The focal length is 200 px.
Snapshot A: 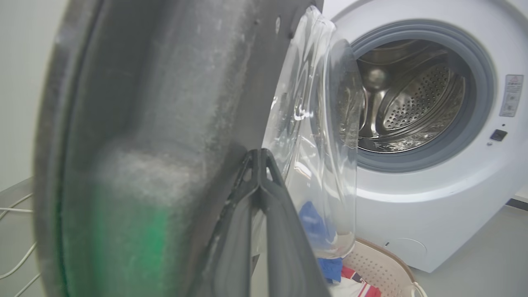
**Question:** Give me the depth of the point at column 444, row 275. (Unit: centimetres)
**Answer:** 62.3

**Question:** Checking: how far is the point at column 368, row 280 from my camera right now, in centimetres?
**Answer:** 53.9

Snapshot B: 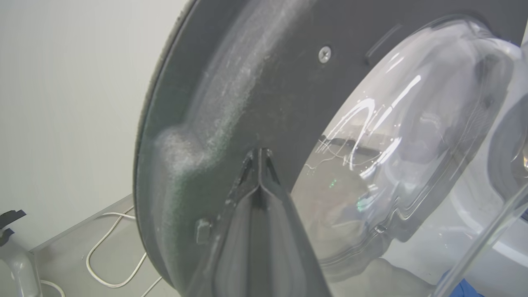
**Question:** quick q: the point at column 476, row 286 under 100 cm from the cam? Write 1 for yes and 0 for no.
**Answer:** 1

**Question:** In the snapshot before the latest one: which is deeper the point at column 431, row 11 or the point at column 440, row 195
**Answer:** point at column 440, row 195

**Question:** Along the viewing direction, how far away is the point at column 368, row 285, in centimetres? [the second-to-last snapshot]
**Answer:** 46.9

